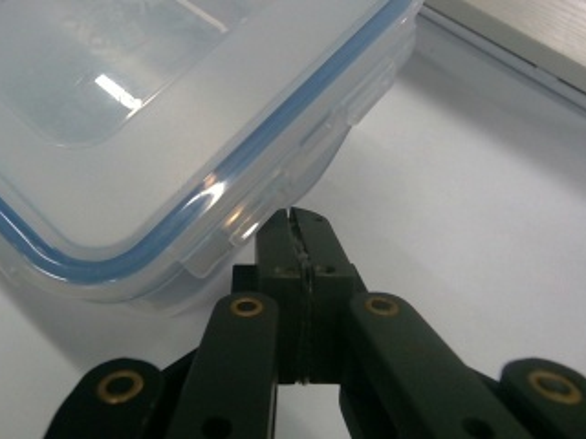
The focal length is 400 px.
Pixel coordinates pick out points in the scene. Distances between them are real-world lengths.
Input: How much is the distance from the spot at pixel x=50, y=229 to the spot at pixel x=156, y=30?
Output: ~0.105 m
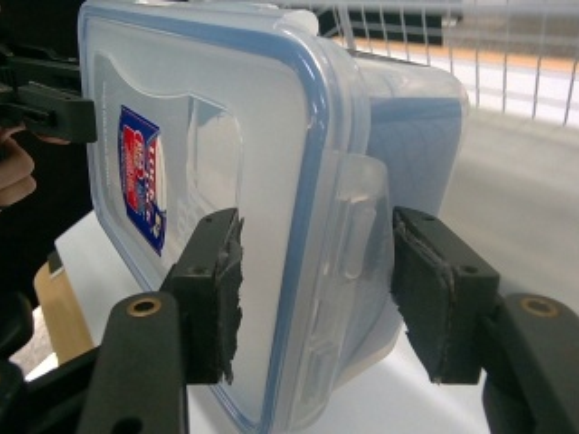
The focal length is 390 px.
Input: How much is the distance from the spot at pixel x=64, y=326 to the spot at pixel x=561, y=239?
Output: ~0.474 m
